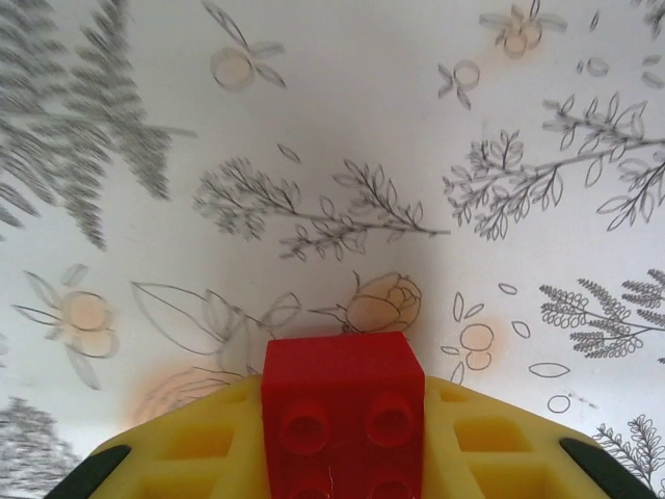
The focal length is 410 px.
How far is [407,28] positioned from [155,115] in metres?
0.059

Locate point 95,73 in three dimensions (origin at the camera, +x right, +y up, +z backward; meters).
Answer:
(-0.052, 0.038, -0.086)

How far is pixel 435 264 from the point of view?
100mm

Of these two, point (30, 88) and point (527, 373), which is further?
point (527, 373)

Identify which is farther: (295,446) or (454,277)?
(454,277)

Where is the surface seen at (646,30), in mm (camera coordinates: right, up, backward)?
(71, 50, -91)

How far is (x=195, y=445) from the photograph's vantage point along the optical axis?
72mm

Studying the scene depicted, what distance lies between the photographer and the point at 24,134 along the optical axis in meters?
0.088

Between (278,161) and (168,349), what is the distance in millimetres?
54

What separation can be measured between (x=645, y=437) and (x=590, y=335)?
0.124ft

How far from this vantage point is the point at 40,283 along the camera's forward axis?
0.313ft

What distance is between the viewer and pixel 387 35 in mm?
88

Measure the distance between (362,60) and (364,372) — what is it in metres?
0.066

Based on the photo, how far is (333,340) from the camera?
0.302 ft

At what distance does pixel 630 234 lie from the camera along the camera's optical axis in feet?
0.333

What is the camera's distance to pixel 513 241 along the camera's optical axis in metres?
0.100
